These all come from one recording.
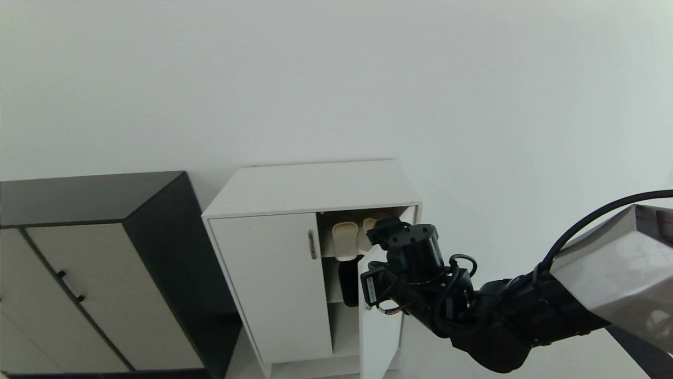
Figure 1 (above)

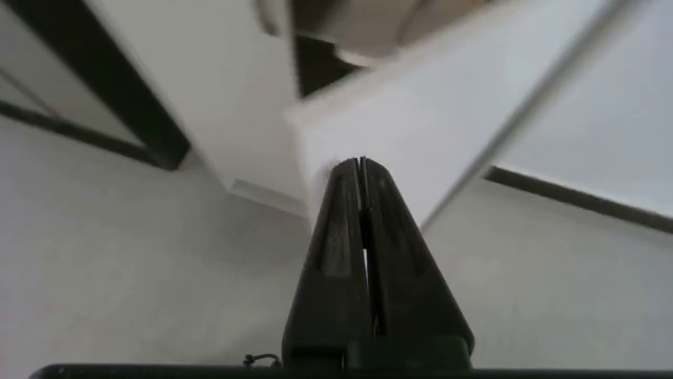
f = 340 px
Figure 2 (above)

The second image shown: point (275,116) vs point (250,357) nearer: Point (275,116)
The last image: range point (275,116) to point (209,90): 11.8 centimetres
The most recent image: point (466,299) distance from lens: 80.2 centimetres
